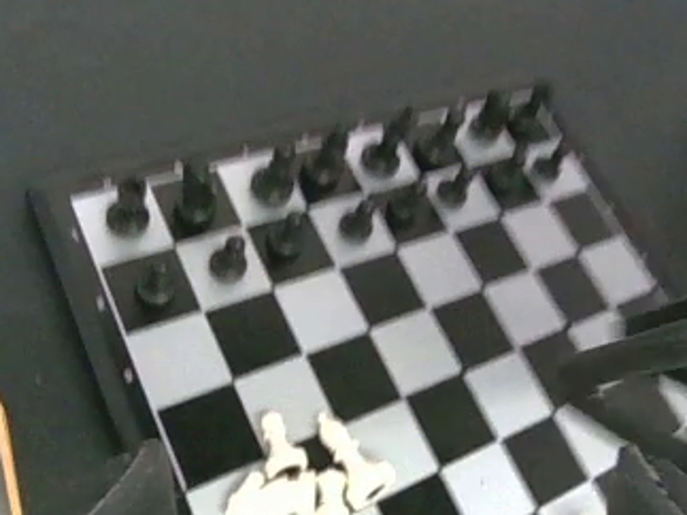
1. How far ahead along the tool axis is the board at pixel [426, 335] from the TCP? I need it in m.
approx. 0.236 m
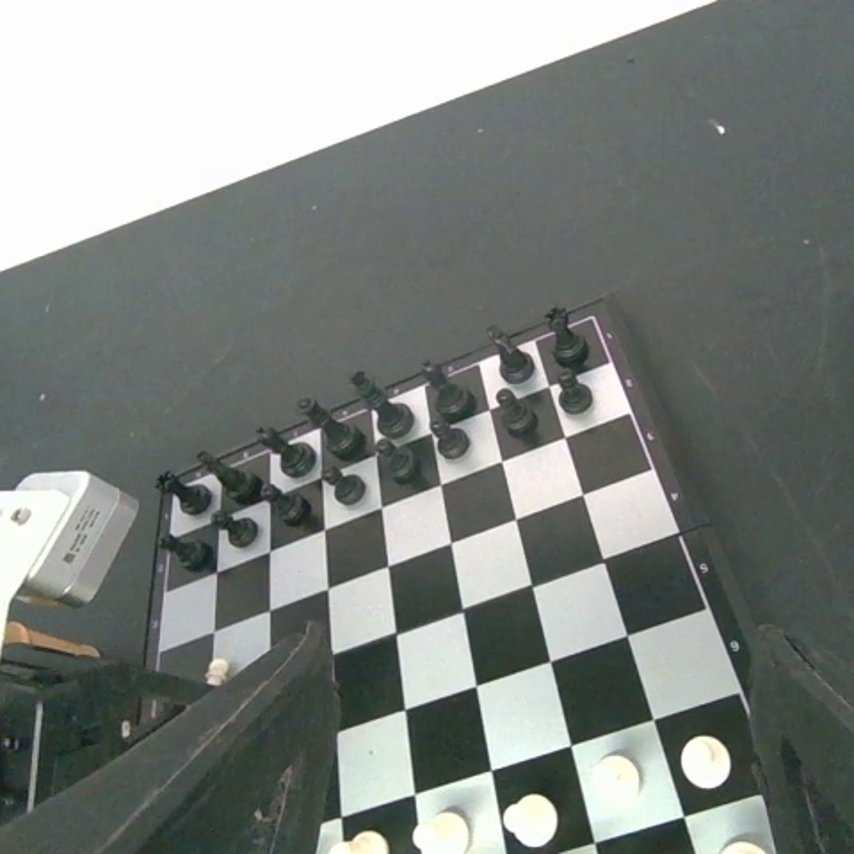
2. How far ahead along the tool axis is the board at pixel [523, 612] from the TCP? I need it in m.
approx. 0.150 m
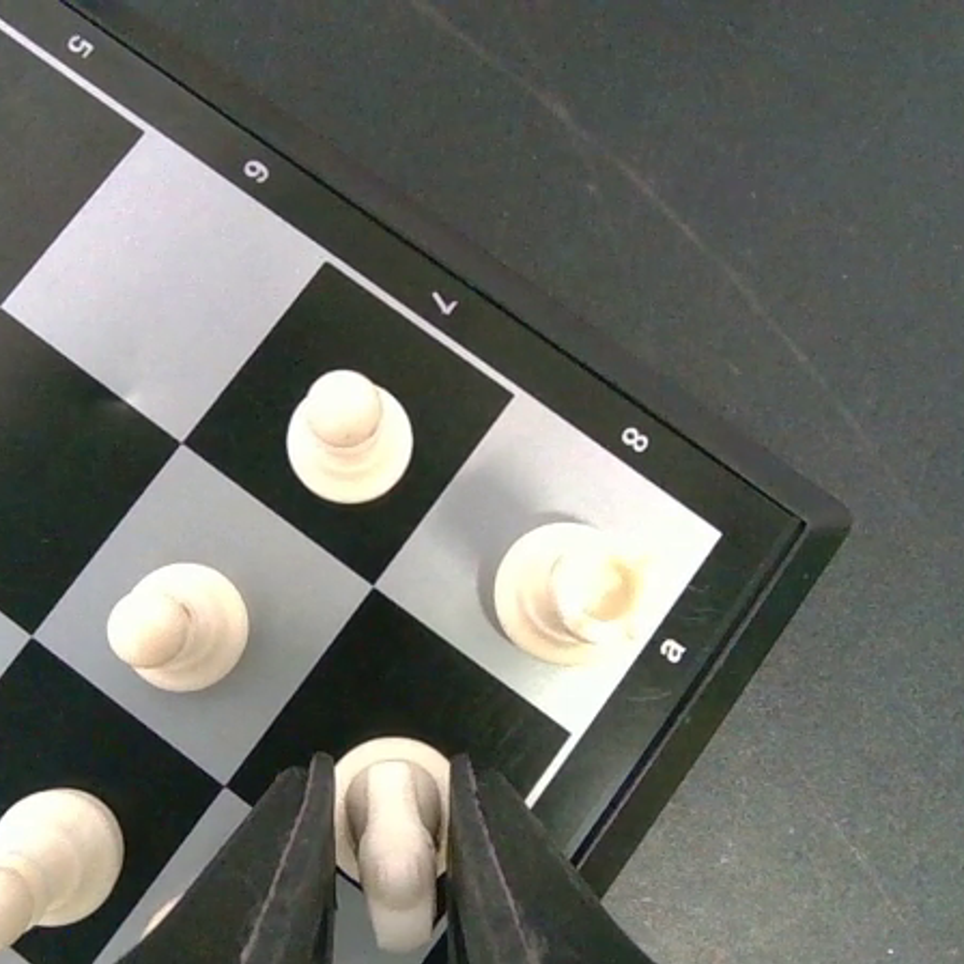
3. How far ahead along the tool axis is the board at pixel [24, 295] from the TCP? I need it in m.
approx. 0.043 m
